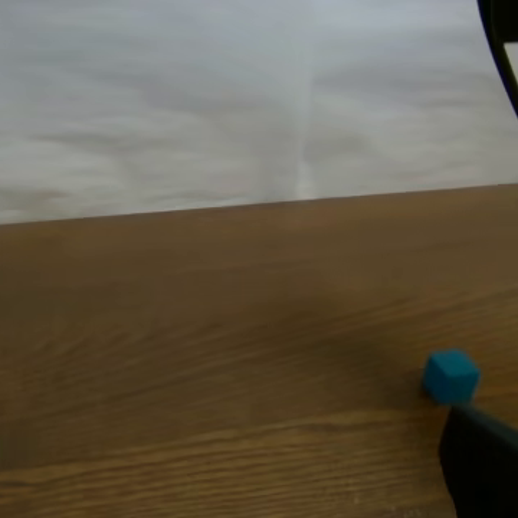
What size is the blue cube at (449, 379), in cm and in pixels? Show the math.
Actual size: about 4.3 cm
Opposite edges: (442, 405), (458, 349)
Size in pixels = sqrt((458 - 442)^2 + (405 - 349)^2) = 58 px
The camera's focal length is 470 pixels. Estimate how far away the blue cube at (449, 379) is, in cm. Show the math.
Distance = focal length * actual size / size in pixels = 470 * 4.3 / 58 = 34.8 cm
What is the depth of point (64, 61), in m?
0.54
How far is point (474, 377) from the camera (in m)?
0.33
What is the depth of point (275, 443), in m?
0.31
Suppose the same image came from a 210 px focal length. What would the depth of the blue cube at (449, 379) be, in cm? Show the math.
Distance = focal length * actual size / size in pixels = 210 * 4.3 / 58 = 15.6 cm
